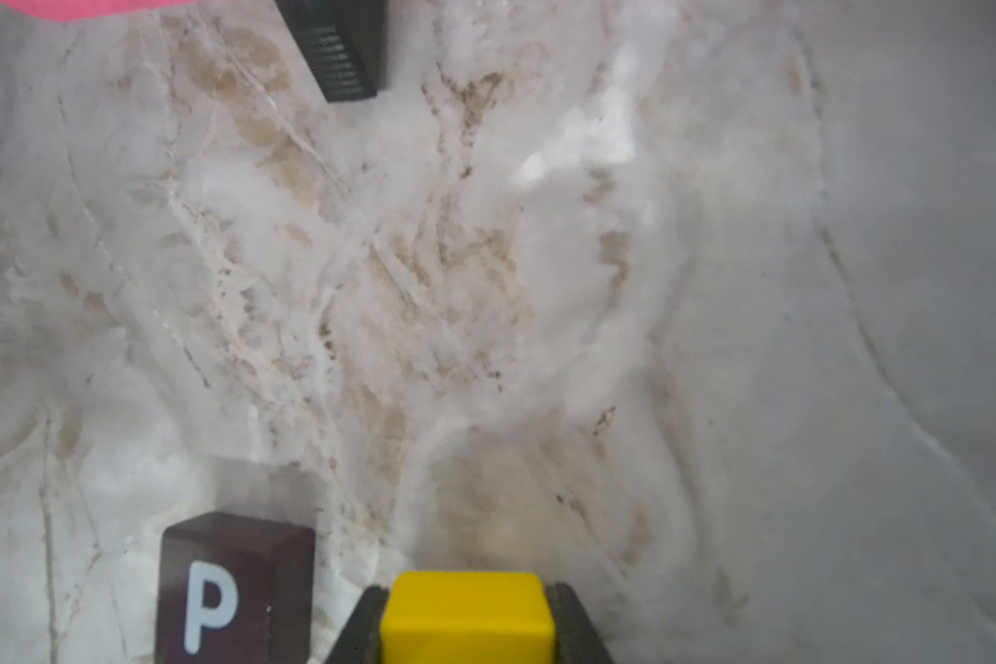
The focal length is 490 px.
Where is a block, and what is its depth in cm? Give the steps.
Pixel: (237, 564)
Endpoints: (158, 601), (310, 610)
Apparent size = √((310 − 158)² + (610 − 601)²) = 152 px
True size ≈ 3.3 cm
Depth = focal length × true size ÷ apparent size = 490 × 3.3 ÷ 152 = 10.6 cm
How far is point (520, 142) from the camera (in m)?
0.107
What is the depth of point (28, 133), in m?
0.155
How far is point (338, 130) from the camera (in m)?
0.121
